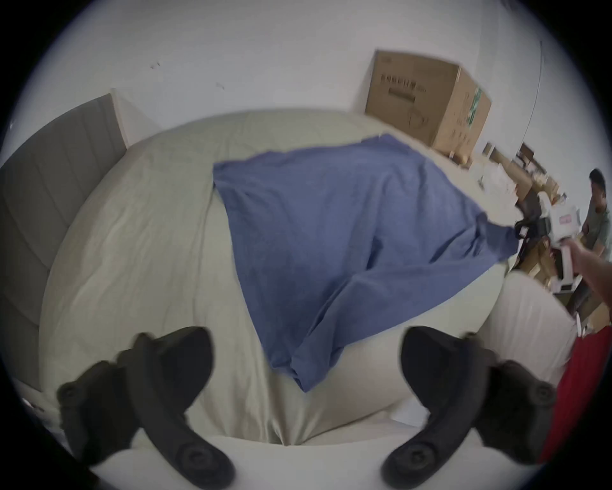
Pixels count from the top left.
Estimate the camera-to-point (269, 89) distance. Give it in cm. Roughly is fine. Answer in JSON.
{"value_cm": 73}

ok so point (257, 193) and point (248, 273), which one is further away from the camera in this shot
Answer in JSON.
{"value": "point (257, 193)"}

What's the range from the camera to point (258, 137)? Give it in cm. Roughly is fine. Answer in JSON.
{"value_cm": 46}

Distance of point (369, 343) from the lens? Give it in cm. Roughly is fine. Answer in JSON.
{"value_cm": 17}

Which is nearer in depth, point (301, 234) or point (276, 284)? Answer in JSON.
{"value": "point (276, 284)"}

